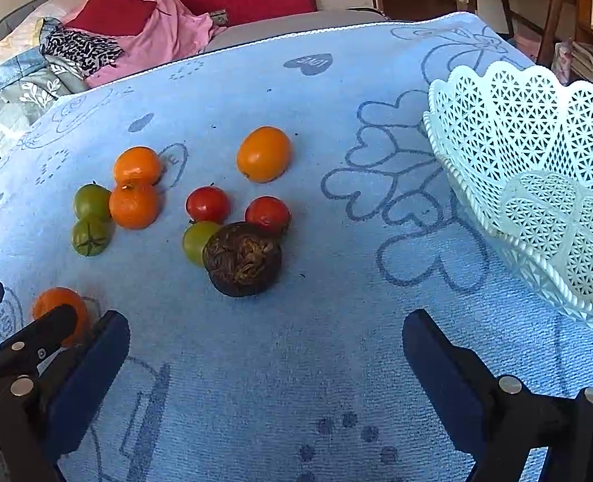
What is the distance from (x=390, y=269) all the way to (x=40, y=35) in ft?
5.51

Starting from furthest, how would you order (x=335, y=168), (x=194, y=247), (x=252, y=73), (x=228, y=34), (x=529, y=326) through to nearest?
(x=228, y=34), (x=252, y=73), (x=335, y=168), (x=194, y=247), (x=529, y=326)

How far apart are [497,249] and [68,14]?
2.21 metres

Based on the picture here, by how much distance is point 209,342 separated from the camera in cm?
17.0

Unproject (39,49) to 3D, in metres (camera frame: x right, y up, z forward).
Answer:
(-0.972, 0.727, 0.878)

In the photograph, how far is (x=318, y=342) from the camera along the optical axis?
0.16 meters

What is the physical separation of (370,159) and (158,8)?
197.6 centimetres

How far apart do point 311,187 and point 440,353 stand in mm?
162

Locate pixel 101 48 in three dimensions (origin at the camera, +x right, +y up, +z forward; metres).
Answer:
(-0.789, 0.793, 1.077)

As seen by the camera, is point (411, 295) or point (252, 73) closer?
point (411, 295)

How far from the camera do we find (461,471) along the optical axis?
0.339 feet

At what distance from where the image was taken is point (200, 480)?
0.401 ft

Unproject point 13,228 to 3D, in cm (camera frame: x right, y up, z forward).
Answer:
(-29.5, 0.8, 26.8)

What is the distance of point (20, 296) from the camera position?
0.686ft

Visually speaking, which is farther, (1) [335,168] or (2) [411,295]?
(1) [335,168]

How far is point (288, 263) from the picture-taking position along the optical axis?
0.19 m

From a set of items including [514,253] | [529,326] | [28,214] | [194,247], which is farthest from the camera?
[28,214]

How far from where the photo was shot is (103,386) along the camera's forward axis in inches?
3.27

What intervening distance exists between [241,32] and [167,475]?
7.149 feet

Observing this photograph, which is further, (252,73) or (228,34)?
(228,34)

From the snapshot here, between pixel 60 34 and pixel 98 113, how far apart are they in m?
1.23

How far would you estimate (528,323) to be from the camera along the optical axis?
13.4cm

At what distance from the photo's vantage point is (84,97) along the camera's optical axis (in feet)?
1.61
